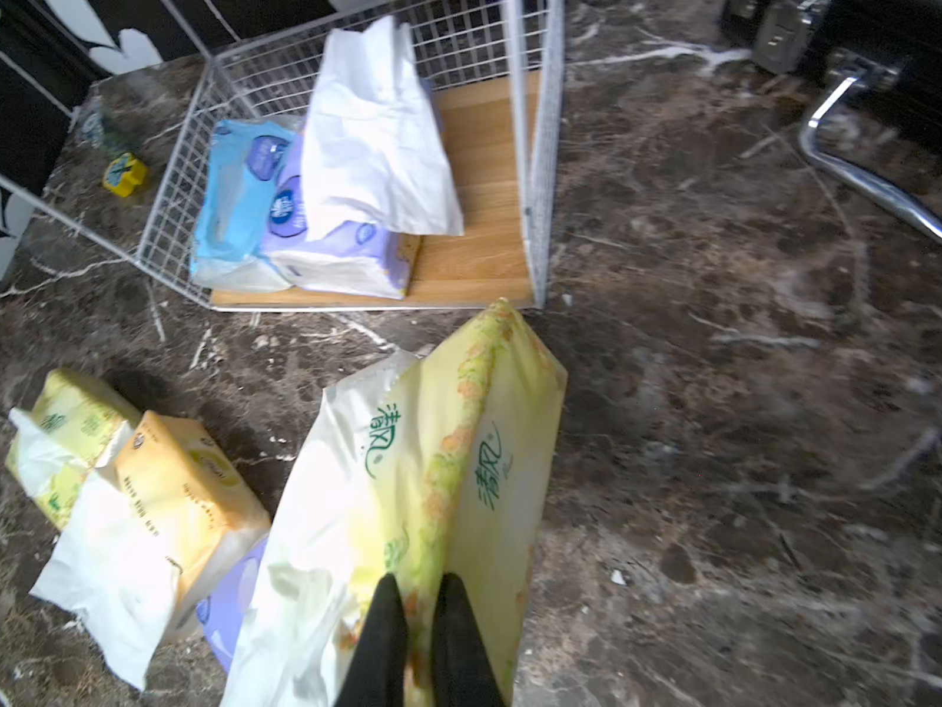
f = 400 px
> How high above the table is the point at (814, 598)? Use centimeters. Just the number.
0.0
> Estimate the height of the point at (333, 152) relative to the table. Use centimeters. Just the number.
9.5
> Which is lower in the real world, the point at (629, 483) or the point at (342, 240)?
point at (629, 483)
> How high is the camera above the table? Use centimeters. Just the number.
26.1
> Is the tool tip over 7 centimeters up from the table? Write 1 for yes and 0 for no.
1
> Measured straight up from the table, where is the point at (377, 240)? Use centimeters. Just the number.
7.1
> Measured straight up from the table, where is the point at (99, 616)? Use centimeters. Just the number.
5.4
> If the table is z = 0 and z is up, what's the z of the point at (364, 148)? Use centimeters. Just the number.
8.9
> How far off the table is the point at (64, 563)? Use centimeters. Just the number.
5.8
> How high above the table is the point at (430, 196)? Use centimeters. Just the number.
6.3
